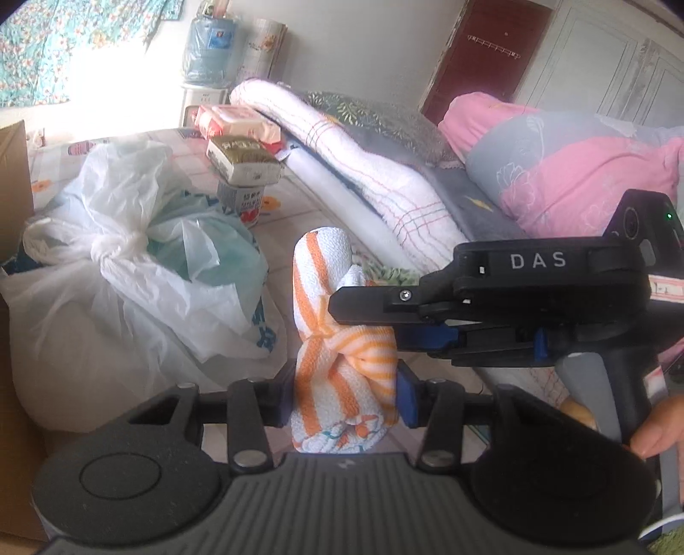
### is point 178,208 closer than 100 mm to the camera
No

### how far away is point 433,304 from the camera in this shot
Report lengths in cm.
It's 12.8 cm away.

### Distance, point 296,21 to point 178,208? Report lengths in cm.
Best guess: 200.2 cm.

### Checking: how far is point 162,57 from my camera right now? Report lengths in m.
Maybe 1.147 m.

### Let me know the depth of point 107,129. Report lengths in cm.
Approximately 122.3 cm.

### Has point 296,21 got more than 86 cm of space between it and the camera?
Yes

